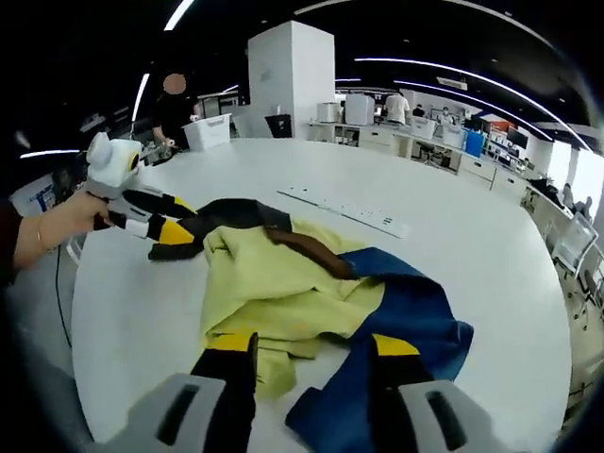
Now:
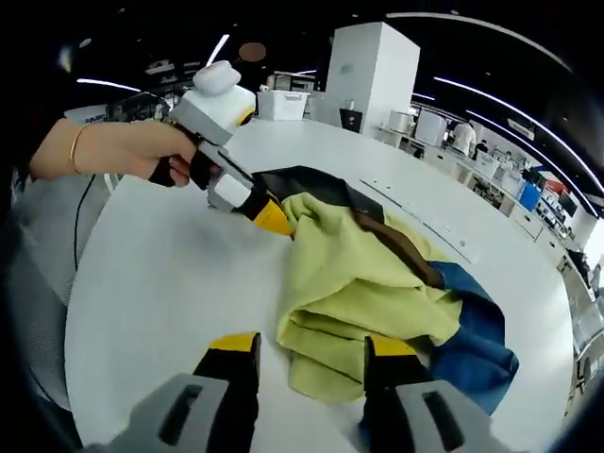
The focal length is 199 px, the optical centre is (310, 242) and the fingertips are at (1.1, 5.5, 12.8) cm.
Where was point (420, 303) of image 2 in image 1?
[320, 303]
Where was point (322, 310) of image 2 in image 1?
[228, 331]
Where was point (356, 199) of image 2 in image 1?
[266, 216]
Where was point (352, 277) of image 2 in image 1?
[245, 300]
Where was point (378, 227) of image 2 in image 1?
[288, 237]
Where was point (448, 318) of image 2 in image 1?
[358, 308]
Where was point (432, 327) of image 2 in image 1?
[335, 322]
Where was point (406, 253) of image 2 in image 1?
[315, 254]
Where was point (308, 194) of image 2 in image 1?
[222, 227]
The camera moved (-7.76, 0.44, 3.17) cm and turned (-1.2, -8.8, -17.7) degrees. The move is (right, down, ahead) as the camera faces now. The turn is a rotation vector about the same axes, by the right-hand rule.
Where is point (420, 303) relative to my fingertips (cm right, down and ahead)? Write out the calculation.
Match in image 1: (320, 303)
Lens distortion: too large to triangulate
Depth ≈ 14.9 cm
Right of the camera ≈ 9.6 cm
Down from the camera ≈ 5.3 cm
From the fingertips = (right, down, depth) − fingertips = (9.6, 5.3, 14.9) − (1.1, 5.5, 12.8) = (8.5, -0.2, 2.1) cm
If I closed now, would that point be between the fingertips? no
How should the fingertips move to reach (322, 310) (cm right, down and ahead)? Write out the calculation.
Match in image 1: (228, 331)
Lens distortion: too large to triangulate
Depth ≈ 13.4 cm
Right of the camera ≈ 0.9 cm
Down from the camera ≈ 4.8 cm
From the fingertips = (right, down, depth) − fingertips = (0.9, 4.8, 13.4) − (1.1, 5.5, 12.8) = (-0.2, -0.7, 0.6) cm
If I closed now, would that point be between the fingertips? maybe
